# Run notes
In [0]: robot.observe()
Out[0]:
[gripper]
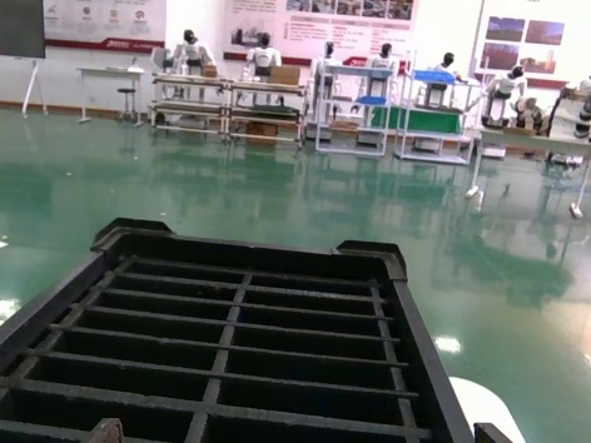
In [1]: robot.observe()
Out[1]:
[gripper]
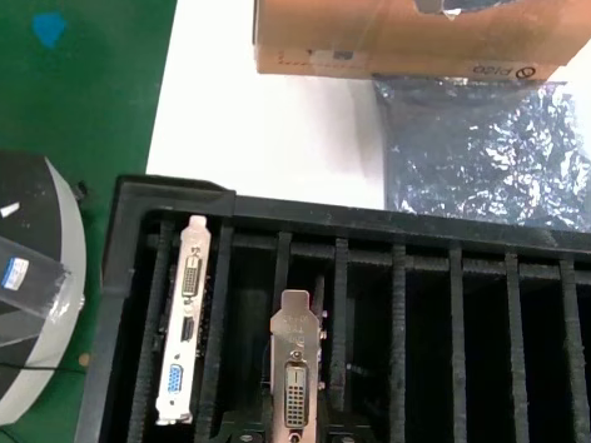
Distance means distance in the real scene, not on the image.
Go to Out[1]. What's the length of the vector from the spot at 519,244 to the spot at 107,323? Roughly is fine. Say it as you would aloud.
twenty-seven centimetres
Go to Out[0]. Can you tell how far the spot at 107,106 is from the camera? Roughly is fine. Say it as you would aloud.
seven hundred twenty-one centimetres
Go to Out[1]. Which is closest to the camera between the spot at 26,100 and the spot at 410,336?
the spot at 410,336
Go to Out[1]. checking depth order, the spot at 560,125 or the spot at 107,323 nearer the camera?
the spot at 107,323
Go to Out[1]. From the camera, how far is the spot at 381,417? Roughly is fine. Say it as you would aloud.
thirty-three centimetres
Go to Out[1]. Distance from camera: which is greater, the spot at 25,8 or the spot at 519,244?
the spot at 25,8
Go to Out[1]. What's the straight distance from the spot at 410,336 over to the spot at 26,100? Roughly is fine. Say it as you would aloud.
one hundred twenty-one centimetres
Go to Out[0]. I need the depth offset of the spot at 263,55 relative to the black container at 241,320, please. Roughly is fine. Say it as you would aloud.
six hundred fourteen centimetres
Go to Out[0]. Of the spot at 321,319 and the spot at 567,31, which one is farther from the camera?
the spot at 567,31
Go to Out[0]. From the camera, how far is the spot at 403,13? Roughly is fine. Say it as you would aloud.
six hundred fifty-eight centimetres
